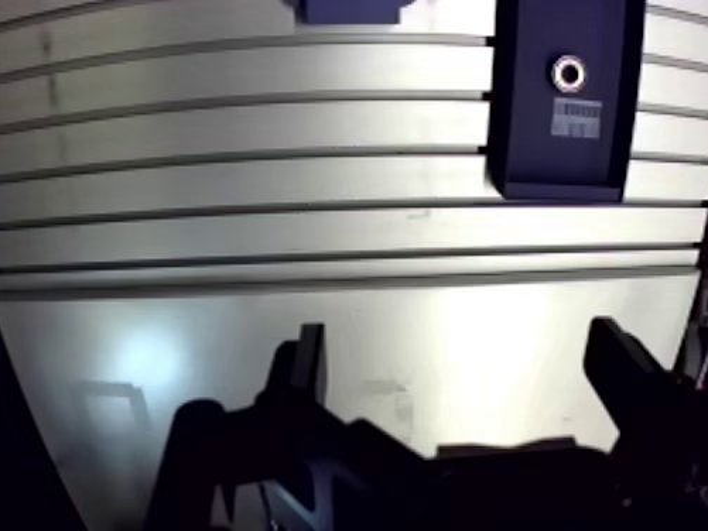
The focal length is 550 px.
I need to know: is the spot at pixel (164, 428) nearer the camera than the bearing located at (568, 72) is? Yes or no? No.
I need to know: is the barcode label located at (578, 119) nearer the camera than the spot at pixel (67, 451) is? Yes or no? Yes.
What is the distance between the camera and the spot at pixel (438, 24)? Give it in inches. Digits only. 16.8
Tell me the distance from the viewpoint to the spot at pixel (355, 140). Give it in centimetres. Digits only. 46.7
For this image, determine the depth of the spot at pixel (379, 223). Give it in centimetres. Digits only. 50.1
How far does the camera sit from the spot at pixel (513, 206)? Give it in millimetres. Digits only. 502
